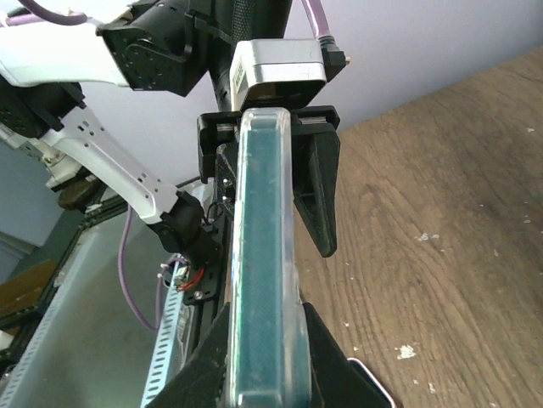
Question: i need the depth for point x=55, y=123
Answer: 42cm

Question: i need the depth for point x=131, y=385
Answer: 52cm

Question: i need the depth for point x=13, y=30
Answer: 33cm

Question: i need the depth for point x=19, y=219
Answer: 306cm

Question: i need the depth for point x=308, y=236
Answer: 56cm

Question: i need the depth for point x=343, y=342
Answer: 42cm

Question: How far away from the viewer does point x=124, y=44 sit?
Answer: 27cm

